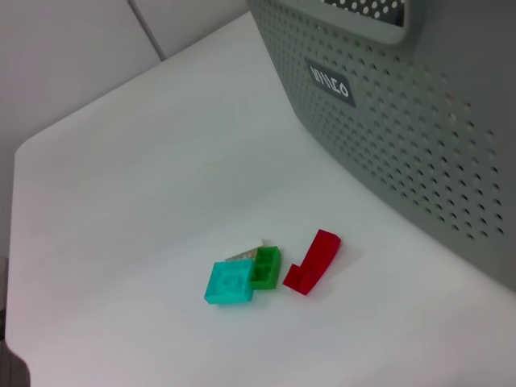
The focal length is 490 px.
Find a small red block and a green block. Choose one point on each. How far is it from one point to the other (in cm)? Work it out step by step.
Small red block: at (301, 278), depth ≈ 32.7 cm
Green block: at (268, 261), depth ≈ 35.1 cm
Difference in the image plane ≈ 2.4 cm
Depth difference = 35.1 - 32.7 = 2.4 cm
Total distance = √(difference in the image plane² + depth difference²) = √(2.4² + 2.4²) = 3.4 cm
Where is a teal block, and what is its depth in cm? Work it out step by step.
Location: (230, 280)
Edges: (228, 261), (228, 303)
Span in pixels = 303 - 261 = 42 px
Real span ≈ 3.1 cm
Depth = focal length · real span / span in pixels = 490 · 3.1 / 42 = 36.2 cm
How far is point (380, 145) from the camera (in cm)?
29.3
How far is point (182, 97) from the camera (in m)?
0.602
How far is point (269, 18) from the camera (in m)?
0.349
